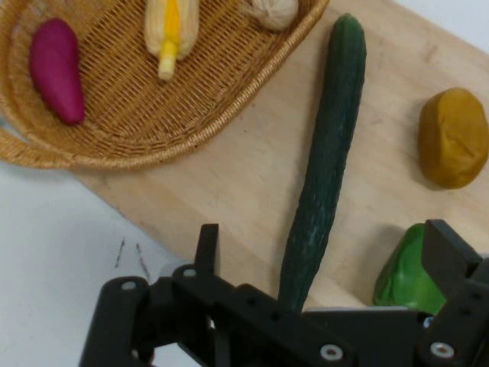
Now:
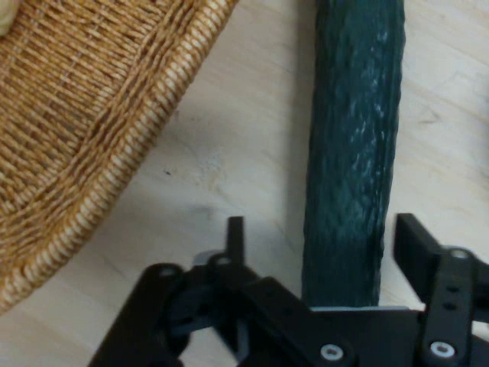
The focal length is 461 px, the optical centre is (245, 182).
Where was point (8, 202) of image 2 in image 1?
[169, 134]
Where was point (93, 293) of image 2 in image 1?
[201, 183]
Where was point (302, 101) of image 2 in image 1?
[315, 106]
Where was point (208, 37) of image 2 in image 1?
[280, 60]
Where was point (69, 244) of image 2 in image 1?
[216, 127]
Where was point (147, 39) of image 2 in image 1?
[246, 69]
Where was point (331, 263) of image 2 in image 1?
[320, 167]
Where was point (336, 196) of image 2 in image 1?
[325, 139]
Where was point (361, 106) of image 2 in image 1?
[340, 102]
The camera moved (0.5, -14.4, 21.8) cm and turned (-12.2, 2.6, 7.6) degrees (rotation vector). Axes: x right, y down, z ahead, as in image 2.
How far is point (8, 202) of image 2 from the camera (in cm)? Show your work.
In image 1: (169, 134)
Lens distortion: small
With the camera's turn undone = (169, 134) rotated by (12.2, -2.6, -7.6) degrees = (131, 43)
Disparity in y = 43 − 202 = -159 px
Pixels from centre = 43 − 182 = -139 px
Depth = (focal length × move down − pixels from centre × move ahead) / disparity = (461 × (-14.4) − (-139) × 21.8) / (-159) = (-6638.4 − (-3030.2)) / (-159) = -3608.2 / (-159) = 22.7 cm
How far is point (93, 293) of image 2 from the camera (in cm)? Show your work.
In image 1: (201, 183)
Lens distortion: small
With the camera's turn undone = (201, 183) rotated by (12.2, -2.6, -7.6) degrees = (172, 91)
Disparity in y = 91 − 293 = -202 px
Pixels from centre = 91 − 182 = -91 px
Depth = (focal length × move down − pixels from centre × move ahead) / disparity = (461 × (-14.4) − (-91) × 21.8) / (-202) = (-6638.4 − (-1983.8)) / (-202) = -4654.6 / (-202) = 23.0 cm
